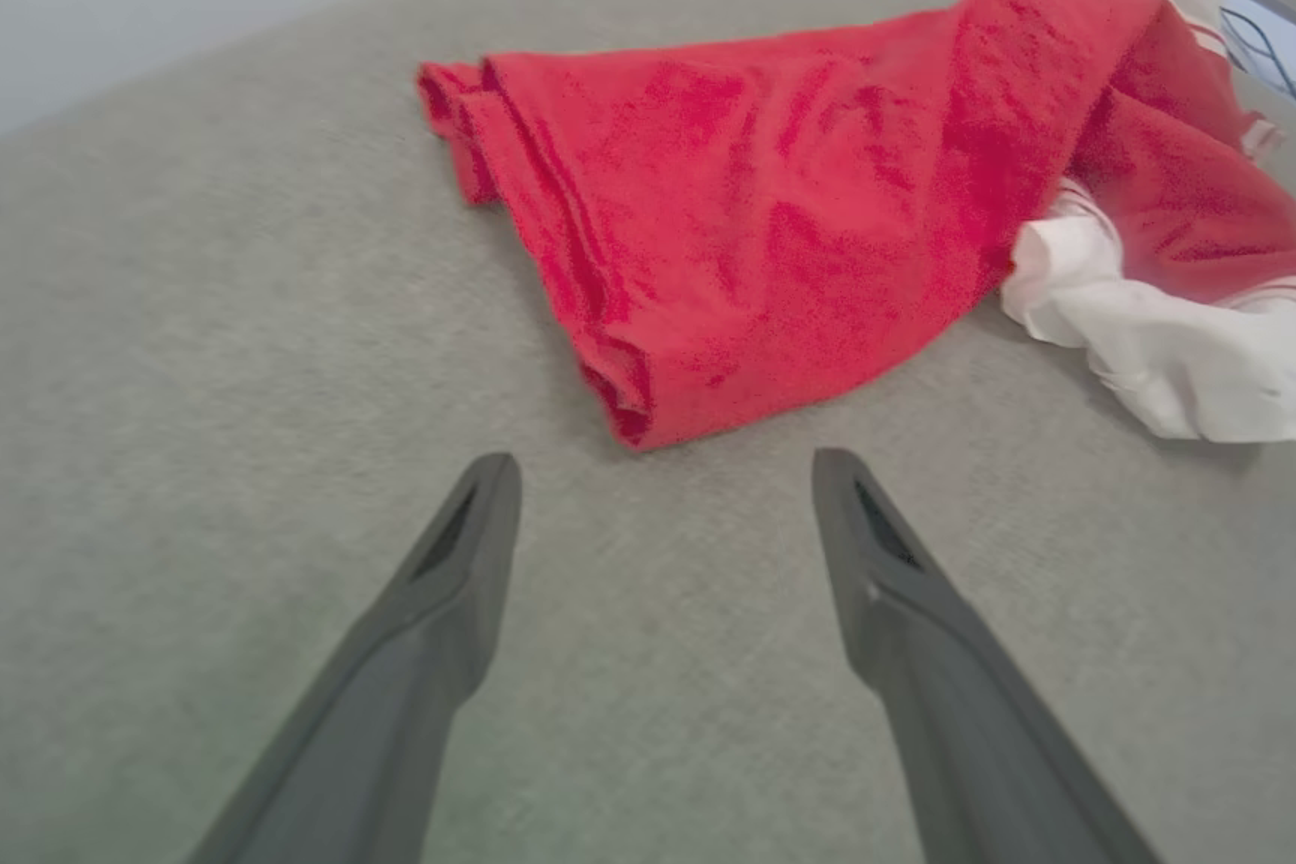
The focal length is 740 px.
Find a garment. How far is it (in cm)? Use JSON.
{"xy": [771, 194], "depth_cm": 20.5}
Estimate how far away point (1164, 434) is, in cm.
24.5
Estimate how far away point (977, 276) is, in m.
0.246
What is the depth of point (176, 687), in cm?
14.8
